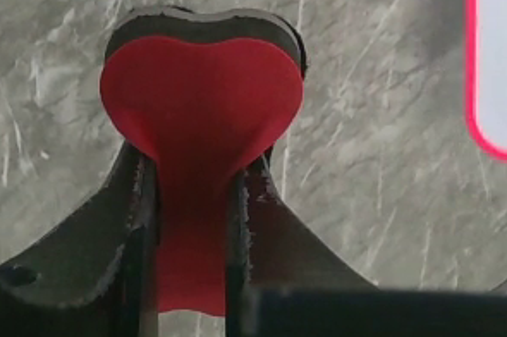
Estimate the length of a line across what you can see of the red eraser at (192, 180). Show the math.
Real size ≈ 6.1 cm
Opposite edges: (179, 310), (209, 14)
Apparent size = sqrt((209 - 179)^2 + (310 - 14)^2) = 298 px
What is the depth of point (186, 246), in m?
0.135
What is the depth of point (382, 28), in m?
0.412
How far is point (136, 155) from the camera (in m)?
0.130
